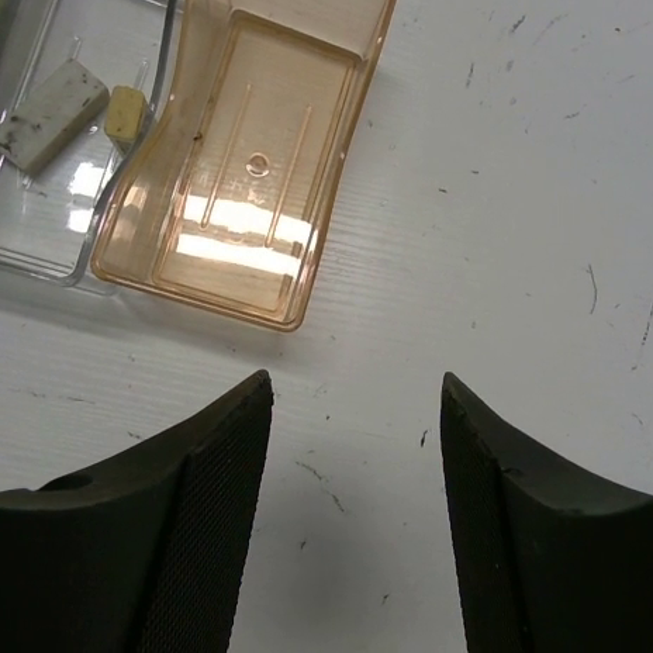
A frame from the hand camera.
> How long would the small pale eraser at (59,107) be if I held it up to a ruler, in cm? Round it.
5
